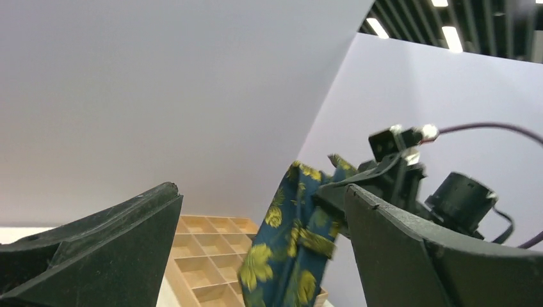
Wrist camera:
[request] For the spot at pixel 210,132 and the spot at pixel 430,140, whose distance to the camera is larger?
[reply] spot at pixel 210,132
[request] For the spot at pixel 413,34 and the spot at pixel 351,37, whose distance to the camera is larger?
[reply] spot at pixel 413,34
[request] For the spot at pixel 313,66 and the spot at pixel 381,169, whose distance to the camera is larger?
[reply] spot at pixel 313,66
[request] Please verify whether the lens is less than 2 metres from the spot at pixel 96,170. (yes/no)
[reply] Yes.
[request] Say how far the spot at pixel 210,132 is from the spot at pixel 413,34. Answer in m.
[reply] 2.756
